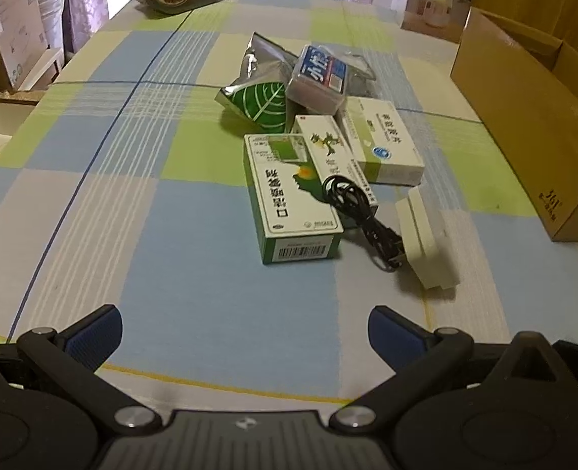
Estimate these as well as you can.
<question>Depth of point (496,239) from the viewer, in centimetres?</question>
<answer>32.6 cm</answer>
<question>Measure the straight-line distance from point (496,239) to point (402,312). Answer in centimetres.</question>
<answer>14.1 cm</answer>
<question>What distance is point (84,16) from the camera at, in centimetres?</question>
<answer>129.2 cm</answer>
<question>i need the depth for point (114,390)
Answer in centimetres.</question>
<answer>6.7 cm</answer>
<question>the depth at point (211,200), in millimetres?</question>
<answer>308 mm</answer>
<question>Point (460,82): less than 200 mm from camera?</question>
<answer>no</answer>
